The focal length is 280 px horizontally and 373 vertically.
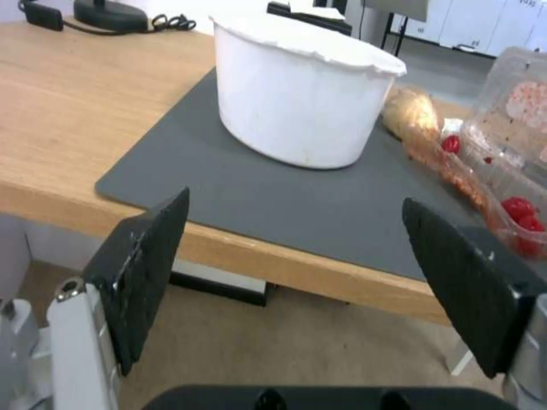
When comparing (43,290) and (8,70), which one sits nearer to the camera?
(8,70)

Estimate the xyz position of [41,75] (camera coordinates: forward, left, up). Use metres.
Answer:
(0.353, 0.301, 0.127)

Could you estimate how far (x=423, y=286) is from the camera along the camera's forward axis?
8.44 inches

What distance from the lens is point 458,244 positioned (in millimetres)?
93

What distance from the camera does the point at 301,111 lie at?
10.61 inches

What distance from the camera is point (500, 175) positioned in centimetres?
33.5

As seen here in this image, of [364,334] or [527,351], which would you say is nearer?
[527,351]

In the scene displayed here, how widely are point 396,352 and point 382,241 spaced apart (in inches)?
44.14

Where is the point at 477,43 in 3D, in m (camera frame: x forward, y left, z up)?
(2.562, -1.899, 1.139)

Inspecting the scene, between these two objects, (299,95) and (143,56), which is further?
(143,56)

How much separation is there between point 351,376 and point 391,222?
3.132 feet

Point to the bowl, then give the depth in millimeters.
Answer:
(297, 96), 263 millimeters

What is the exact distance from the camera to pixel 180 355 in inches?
39.31

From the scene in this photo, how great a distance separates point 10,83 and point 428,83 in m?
3.270

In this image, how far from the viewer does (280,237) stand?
0.730 ft

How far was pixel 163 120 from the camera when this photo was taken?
0.324m

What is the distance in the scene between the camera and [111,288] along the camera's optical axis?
7.5cm
